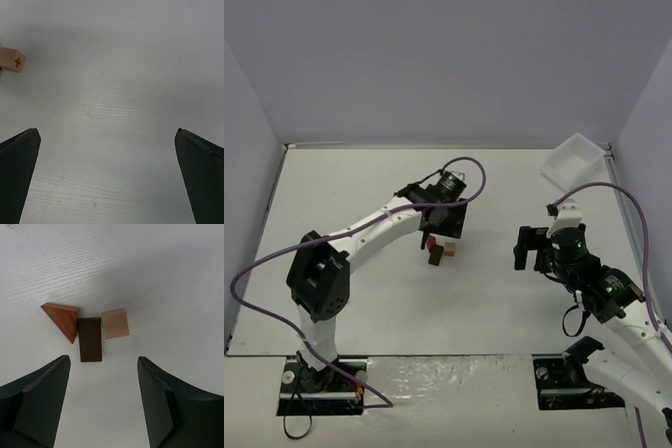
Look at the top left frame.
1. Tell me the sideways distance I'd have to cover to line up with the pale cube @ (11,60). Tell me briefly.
Best guess: 14.6 centimeters left.
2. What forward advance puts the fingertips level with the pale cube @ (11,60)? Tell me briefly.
Roughly 19.3 centimeters.
